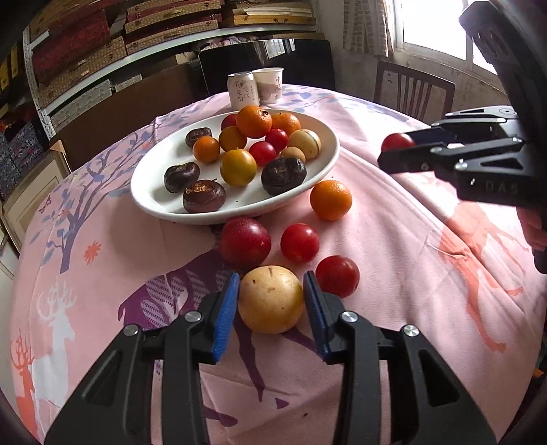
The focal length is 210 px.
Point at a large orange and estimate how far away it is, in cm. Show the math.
Pixel: (331, 201)
Edge pixels: (316, 185), (345, 214)
Size in the image = sqrt((345 - 316)^2 + (214 - 185)^2) = 41 px
Real size ≈ 3.5 cm
Distance = focal length * real size / size in the image = 210 * 3.5 / 41 = 17.9 cm
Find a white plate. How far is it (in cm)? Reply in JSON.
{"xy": [238, 200], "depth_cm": 20.2}
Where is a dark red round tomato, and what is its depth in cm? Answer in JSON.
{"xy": [337, 274], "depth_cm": 12.3}
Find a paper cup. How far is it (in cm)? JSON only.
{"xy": [268, 79], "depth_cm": 38.5}
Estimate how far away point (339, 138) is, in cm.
28.3
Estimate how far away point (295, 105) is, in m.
0.40
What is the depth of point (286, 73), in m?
1.08
